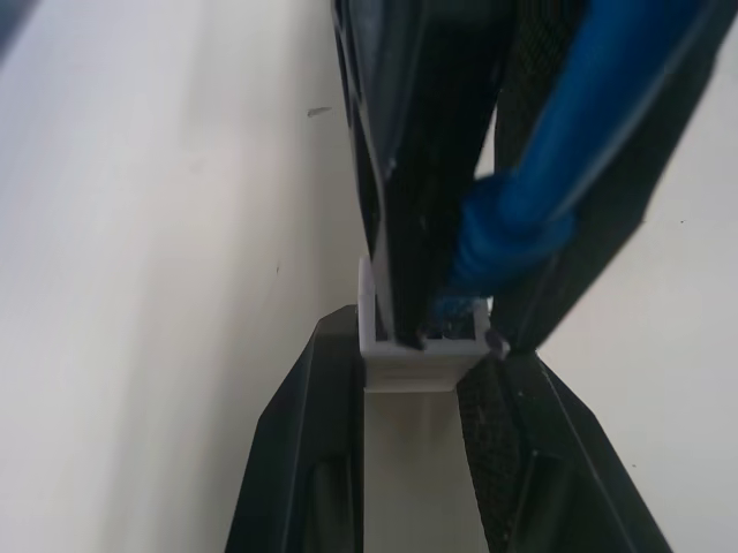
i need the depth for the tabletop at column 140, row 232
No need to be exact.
0.12 m
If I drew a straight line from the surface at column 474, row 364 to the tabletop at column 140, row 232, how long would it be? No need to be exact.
0.09 m
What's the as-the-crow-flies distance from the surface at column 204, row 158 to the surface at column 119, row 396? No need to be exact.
0.07 m
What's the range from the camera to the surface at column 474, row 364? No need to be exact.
0.08 m
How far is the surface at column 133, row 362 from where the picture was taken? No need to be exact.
0.11 m
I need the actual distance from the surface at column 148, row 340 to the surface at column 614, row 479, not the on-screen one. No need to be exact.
0.10 m
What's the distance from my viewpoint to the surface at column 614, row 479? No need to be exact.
0.06 m
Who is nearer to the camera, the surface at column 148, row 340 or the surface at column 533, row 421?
the surface at column 533, row 421
